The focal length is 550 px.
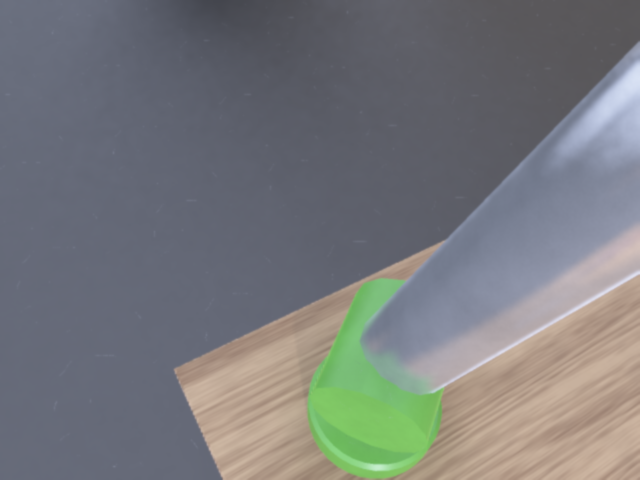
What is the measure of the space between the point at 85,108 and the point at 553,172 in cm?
207.3

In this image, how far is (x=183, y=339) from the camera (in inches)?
58.39

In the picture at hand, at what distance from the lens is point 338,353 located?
0.43 metres

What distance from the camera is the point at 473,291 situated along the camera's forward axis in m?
0.29

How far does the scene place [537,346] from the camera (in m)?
0.60

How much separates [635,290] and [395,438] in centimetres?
39.7

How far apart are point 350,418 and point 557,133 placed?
0.28 m

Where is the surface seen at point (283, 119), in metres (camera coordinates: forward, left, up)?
(2.037, 0.135, 0.444)

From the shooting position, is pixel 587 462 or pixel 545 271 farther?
pixel 587 462

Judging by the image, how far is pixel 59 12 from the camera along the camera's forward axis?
237.8 cm

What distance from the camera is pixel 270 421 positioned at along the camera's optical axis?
538 mm

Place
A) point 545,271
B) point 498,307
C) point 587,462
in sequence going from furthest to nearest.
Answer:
point 587,462 > point 498,307 > point 545,271

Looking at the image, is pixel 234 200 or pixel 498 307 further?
pixel 234 200

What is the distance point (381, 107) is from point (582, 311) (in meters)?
1.59

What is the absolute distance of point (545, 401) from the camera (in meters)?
0.56

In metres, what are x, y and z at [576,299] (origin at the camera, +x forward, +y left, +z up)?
(0.263, -0.122, -0.028)

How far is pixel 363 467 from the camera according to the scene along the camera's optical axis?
1.596ft

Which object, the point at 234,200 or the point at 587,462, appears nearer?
the point at 587,462

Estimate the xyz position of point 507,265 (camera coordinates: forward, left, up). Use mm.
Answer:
(266, -90, -12)

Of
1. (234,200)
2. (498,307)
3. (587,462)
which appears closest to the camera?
(498,307)

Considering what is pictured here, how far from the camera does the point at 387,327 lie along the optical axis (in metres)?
0.38

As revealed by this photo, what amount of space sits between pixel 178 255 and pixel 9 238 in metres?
0.51

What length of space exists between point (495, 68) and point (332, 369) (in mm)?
2166
